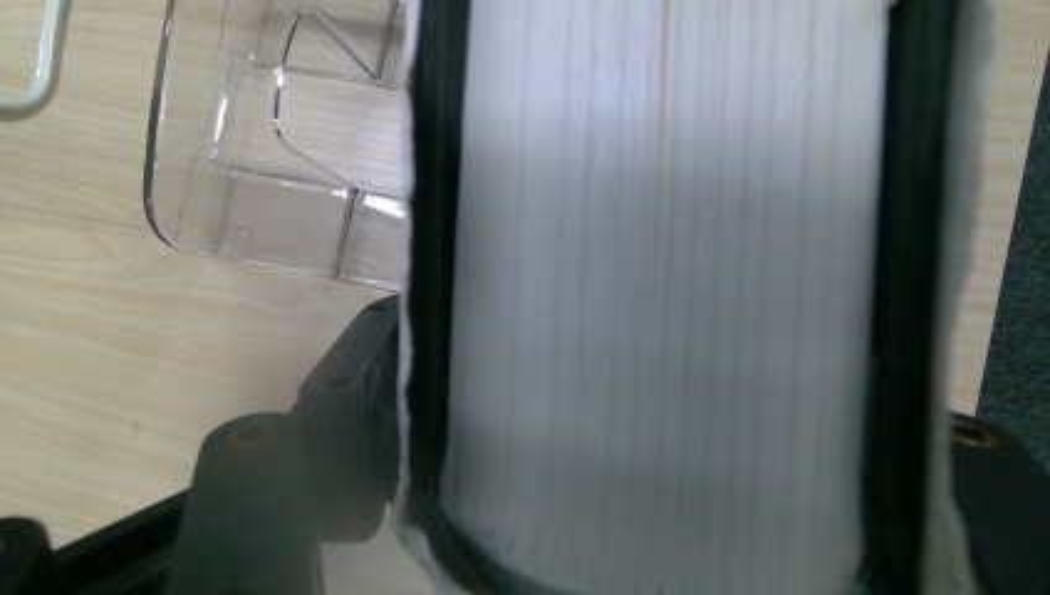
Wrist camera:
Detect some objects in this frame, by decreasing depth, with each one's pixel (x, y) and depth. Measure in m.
- clear plastic tray: [276, 137], 0.279 m
- white plastic handle: [38, 92], 0.187 m

